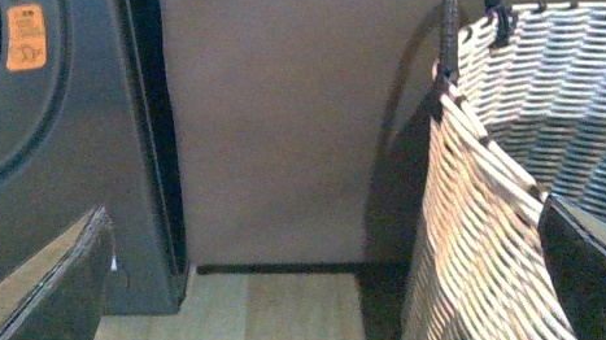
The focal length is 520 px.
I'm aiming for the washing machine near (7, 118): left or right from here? left
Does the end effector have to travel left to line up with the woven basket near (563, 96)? no
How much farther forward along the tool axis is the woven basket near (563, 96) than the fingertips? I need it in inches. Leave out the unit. 12.0
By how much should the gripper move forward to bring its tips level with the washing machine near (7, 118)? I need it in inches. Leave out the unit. 12.1
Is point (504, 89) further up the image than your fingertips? yes
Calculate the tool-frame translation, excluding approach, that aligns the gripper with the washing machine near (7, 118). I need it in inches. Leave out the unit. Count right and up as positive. -9.6, -6.9
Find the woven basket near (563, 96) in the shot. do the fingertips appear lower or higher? lower
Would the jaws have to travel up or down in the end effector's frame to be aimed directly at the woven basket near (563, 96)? down
